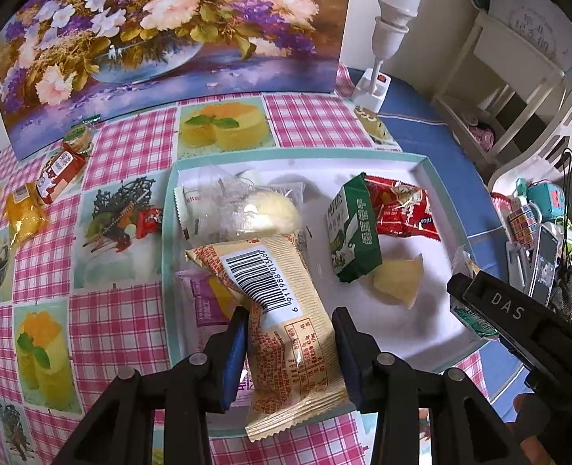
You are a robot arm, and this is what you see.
> Compute the depth of the surface at (321, 316) in camera coordinates. Answer in a sentence.
Looking through the camera, the surface at (321, 316) is about 9.8 centimeters away.
> depth of the surface at (286, 111)
Answer in a sentence.
As far as I can tell, the surface at (286, 111) is 30.6 centimeters from the camera.
> How far back from the lens is the surface at (84, 252)? Answer in a sentence.
The surface at (84, 252) has a depth from the camera of 18.6 centimeters.
> Seen from the camera, which is farther off, the surface at (301, 375) or the surface at (93, 170)? Answer in a sentence.
Depth comparison of the surface at (301, 375) and the surface at (93, 170): the farther is the surface at (93, 170).
> The surface at (185, 186) — depth? Answer in a sentence.
The surface at (185, 186) is at a depth of 22.5 centimeters.
> Can you tell how far the surface at (259, 310) is from the camera? Answer in a sentence.
In camera coordinates, the surface at (259, 310) has a depth of 9.4 centimeters.
